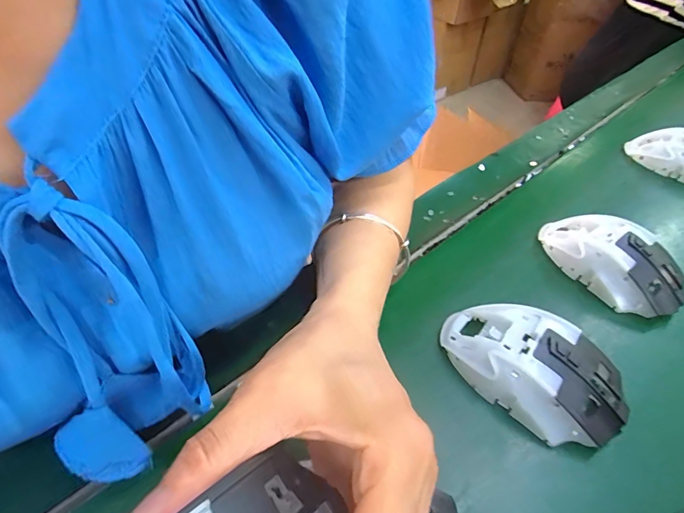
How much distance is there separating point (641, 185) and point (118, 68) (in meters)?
0.50

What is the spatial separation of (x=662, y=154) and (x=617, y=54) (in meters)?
0.76

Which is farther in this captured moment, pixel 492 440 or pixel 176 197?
pixel 492 440

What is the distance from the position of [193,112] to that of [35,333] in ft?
0.34

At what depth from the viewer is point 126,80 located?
14.4 cm

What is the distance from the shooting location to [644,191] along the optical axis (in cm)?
42.0

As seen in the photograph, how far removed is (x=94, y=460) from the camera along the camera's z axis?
201 mm

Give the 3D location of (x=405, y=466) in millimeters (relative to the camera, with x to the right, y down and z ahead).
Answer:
(21, 68, 128)

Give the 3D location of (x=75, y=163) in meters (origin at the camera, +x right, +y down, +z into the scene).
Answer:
(-0.090, -0.032, 0.143)

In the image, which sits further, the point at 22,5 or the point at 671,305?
the point at 671,305

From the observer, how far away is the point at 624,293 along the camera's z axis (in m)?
0.29

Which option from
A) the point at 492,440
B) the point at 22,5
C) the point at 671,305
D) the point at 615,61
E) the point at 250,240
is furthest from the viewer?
the point at 615,61

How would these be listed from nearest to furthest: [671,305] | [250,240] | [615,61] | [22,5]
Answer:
[22,5]
[250,240]
[671,305]
[615,61]

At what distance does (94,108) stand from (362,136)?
131 millimetres

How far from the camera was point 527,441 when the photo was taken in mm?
232

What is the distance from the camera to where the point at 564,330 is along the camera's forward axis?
0.802 feet

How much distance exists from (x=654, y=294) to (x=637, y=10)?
96.8 cm

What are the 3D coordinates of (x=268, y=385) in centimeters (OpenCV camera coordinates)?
(-2.5, 4.5, 14.3)

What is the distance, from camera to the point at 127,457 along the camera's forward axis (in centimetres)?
20.5

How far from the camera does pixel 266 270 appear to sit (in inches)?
8.47

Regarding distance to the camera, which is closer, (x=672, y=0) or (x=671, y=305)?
(x=671, y=305)

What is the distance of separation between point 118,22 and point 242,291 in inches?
4.79

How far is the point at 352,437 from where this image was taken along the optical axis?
13.4 cm
